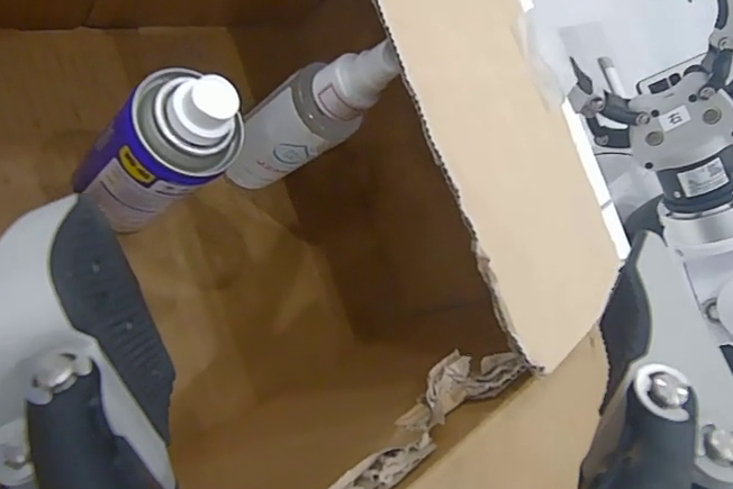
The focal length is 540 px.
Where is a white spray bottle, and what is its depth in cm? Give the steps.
Position in the image: (316, 110)
Edges: (290, 78), (330, 147)
Apparent size = √((330 − 290)² + (147 − 78)²) = 80 px
True size ≈ 3.6 cm
Depth = focal length × true size / apparent size = 540 × 3.6 / 80 = 24.3 cm
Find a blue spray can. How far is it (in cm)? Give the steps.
Position in the image: (175, 135)
Edges: (121, 106), (202, 185)
Apparent size = √((202 − 121)² + (185 − 106)²) = 113 px
True size ≈ 4.0 cm
Depth = focal length × true size / apparent size = 540 × 4.0 / 113 = 19.1 cm
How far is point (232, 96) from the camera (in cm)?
19.2
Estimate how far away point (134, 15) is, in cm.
28.7
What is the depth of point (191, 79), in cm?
20.5
